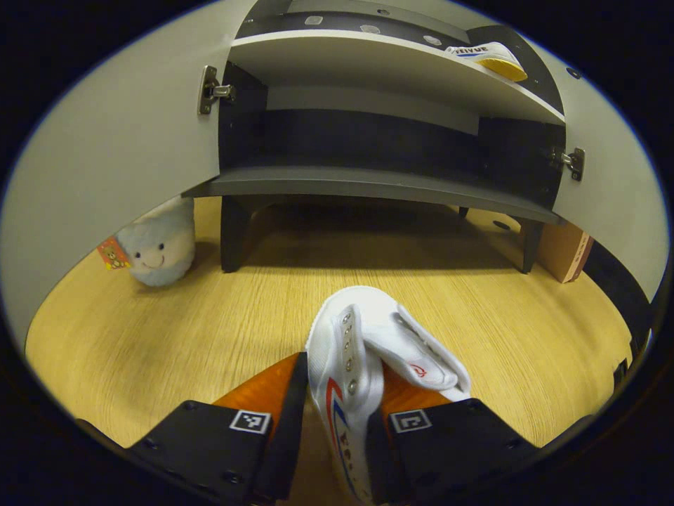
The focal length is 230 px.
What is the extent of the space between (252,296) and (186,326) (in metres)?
0.080

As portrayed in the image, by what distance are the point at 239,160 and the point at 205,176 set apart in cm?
14.1

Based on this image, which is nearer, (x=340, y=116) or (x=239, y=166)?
(x=239, y=166)

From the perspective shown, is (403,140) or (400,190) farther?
(403,140)

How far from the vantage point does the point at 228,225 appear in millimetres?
229

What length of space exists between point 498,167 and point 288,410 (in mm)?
554

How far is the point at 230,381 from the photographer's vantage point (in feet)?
0.441

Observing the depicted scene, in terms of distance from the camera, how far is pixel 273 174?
0.213 metres

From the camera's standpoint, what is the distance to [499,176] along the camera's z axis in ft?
1.204

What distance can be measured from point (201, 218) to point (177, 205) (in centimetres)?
21.3

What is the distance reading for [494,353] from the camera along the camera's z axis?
0.550ft

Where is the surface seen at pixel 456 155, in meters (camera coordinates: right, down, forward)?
(0.284, -0.262, 0.432)

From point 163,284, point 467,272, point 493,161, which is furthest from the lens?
point 493,161

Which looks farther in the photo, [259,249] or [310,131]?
[310,131]

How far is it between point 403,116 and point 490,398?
0.543 meters

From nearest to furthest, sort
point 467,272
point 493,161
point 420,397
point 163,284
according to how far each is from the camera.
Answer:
1. point 420,397
2. point 163,284
3. point 467,272
4. point 493,161

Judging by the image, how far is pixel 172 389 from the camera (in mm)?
111

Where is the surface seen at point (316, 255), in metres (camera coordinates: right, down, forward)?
(-0.027, 0.004, 0.297)

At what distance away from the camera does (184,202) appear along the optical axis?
0.195 m

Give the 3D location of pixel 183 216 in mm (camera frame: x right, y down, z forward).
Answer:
(-163, -45, 197)

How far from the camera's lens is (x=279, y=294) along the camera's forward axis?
0.745ft

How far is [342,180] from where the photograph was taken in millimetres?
202

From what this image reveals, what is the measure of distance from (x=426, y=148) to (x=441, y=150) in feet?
0.123
